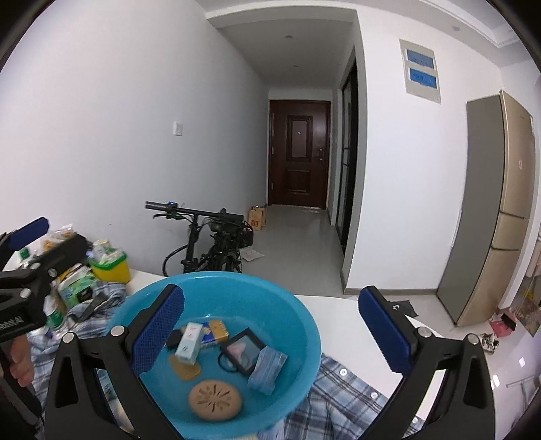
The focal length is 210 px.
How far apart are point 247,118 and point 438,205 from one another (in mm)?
2432

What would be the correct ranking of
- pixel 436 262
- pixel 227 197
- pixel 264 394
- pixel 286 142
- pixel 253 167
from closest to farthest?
pixel 264 394
pixel 436 262
pixel 227 197
pixel 253 167
pixel 286 142

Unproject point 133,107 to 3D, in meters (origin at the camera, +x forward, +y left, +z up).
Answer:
(0.762, 0.694, 0.602)

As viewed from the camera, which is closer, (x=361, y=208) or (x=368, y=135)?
(x=368, y=135)

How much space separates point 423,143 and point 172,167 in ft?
5.72

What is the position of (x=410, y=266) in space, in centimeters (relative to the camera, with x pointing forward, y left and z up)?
(141.2, -116.4, -33.0)

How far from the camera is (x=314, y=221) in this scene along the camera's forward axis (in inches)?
132.84

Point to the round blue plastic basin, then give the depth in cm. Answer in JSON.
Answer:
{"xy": [216, 281], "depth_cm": 41.7}

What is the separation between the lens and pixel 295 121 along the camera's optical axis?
11.790 feet

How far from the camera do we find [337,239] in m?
2.71

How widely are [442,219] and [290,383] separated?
5.501 feet

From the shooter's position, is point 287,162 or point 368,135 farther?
point 287,162

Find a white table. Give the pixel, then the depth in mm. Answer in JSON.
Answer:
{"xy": [342, 315], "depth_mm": 436}

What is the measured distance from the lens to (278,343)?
0.33m

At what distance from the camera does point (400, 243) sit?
4.513ft

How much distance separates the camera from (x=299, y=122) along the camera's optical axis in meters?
3.58

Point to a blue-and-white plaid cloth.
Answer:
[342, 399]

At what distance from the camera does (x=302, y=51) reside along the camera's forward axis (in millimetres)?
1851

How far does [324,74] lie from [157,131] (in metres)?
2.81

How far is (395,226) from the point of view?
4.418 ft
